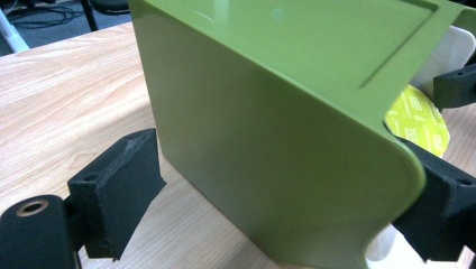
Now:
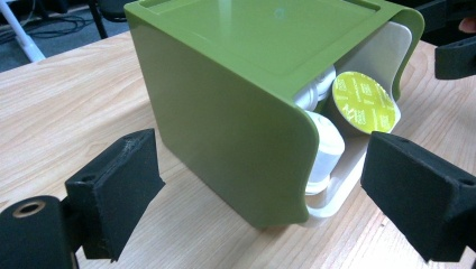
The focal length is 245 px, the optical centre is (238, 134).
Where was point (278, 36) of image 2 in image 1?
[328, 33]
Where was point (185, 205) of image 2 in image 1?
[191, 233]
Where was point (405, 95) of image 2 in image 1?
hidden
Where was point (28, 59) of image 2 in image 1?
[11, 50]
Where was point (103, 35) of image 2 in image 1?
[94, 27]
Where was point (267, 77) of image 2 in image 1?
[335, 90]
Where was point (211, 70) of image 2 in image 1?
[248, 75]
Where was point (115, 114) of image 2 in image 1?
[106, 118]
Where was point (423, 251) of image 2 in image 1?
on the gripper
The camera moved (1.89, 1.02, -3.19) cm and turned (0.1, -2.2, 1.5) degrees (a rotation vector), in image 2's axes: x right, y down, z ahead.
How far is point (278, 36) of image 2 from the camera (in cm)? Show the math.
Match in image 1: (328, 33)
Lens distortion: small
With the camera's turn undone = (328, 33) rotated by (-0.1, 2.2, -1.5) degrees = (336, 30)
Parallax in x = 336 - 278 = 58 px
Pixels from centre = 336 - 238 = 98 px
Depth = (focal length * move right - pixels from centre * move ahead) / parallax = (245 * 1.89 - 98 * (-3.19)) / 58 = (463.05 - (-312.62)) / 58 = 775.67 / 58 = 13.4 cm
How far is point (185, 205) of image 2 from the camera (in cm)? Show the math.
Match in image 1: (191, 233)
Lens distortion: small
With the camera's turn undone = (191, 233) rotated by (-0.1, 2.2, -1.5) degrees = (203, 234)
Parallax in y = 234 - 205 = 29 px
Pixels from centre = 234 - 134 = 100 px
Depth = (focal length * move down - pixels from centre * move ahead) / parallax = (245 * 1.02 - 100 * (-3.19)) / 29 = (249.9 - (-319)) / 29 = 568.9 / 29 = 19.6 cm
